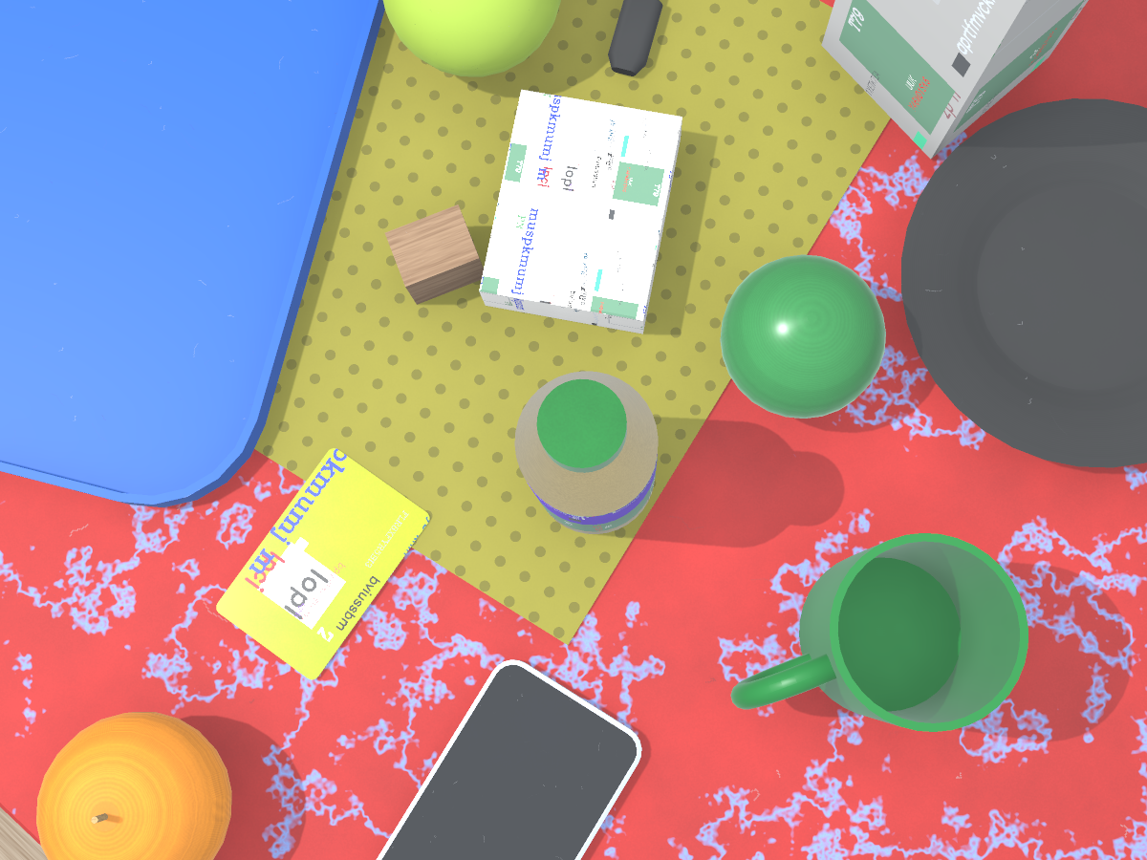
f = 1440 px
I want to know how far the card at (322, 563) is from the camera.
Roughly 61.6 centimeters.

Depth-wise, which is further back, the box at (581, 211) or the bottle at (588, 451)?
The box.

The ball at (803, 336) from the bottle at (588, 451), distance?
Roughly 12.3 centimeters.

